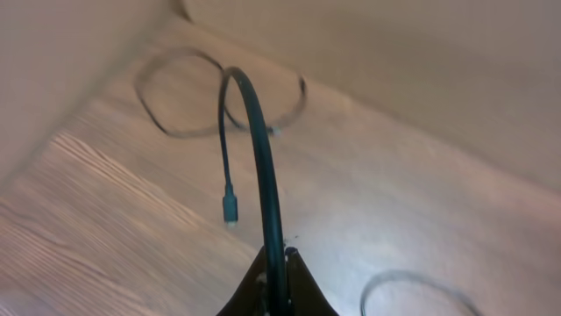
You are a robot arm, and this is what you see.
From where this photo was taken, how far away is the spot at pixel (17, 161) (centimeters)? About 55.3 centimeters.
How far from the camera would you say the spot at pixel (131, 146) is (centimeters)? About 57.5 centimeters.
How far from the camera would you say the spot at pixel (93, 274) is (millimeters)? About 483 millimeters.
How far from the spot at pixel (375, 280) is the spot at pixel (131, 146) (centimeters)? About 52.9 centimeters.
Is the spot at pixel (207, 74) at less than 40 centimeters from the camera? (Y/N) N.
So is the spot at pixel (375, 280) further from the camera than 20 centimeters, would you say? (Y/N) Y.
